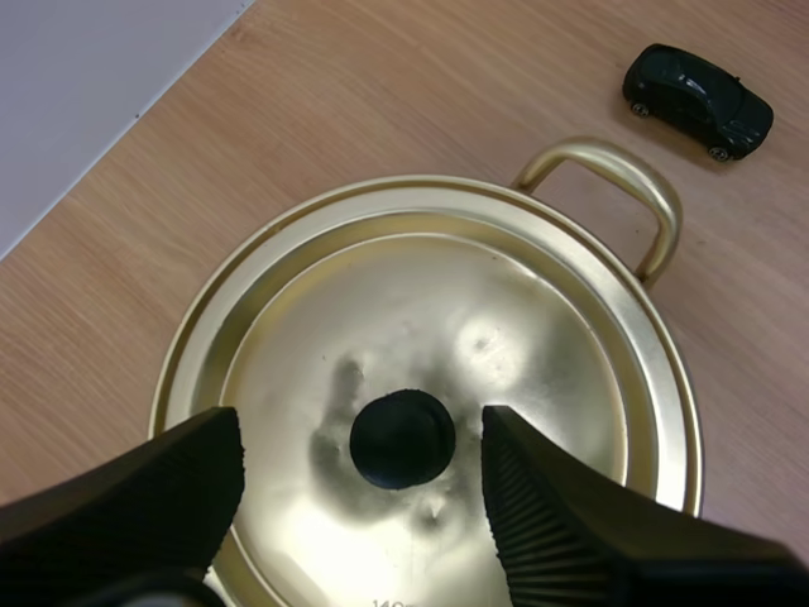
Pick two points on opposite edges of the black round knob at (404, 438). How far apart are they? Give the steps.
Real span: about 3.1 cm
Opposite edges: (350, 453), (454, 426)
Span in pixels = sqrt((454 - 350)^2 + (453 - 426)^2) = 107 px
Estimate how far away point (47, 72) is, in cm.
27.7
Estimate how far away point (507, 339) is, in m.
0.155
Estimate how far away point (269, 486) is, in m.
0.150
